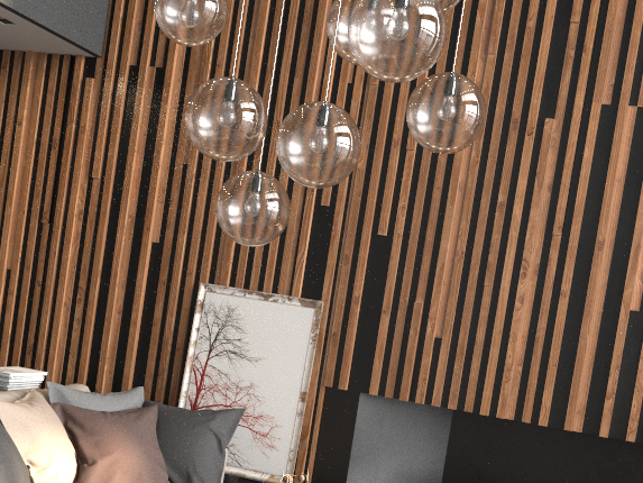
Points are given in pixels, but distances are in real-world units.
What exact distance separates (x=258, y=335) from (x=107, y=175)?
4.31 feet

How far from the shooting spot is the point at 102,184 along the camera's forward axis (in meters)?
5.75

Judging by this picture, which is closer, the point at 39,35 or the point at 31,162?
the point at 39,35

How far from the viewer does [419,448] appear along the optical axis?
5368 millimetres

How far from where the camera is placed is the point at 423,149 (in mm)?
5186

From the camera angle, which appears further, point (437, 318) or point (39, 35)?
point (39, 35)

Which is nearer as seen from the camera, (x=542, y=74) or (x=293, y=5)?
(x=542, y=74)

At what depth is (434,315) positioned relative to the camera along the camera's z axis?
5065 millimetres

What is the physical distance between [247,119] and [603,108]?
2683mm

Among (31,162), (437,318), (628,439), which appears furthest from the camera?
(31,162)

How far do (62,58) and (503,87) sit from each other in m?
2.58

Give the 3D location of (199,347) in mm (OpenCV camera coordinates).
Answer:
(-677, 587, 5399)

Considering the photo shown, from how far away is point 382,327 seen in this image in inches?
203

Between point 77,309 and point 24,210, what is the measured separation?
0.69 m

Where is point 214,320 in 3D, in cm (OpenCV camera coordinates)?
(-59, 44, 540)

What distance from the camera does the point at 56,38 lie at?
551cm

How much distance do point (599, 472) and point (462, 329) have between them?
1.12 m

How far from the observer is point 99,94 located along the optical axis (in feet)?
19.1

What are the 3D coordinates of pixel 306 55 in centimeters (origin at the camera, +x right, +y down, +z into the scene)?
(-8, -99, 545)

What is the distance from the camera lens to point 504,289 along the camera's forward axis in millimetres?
4975

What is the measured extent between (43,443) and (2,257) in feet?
6.34

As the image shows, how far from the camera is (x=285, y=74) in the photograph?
17.9ft

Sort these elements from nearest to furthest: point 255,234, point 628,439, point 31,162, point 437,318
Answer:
point 255,234
point 628,439
point 437,318
point 31,162
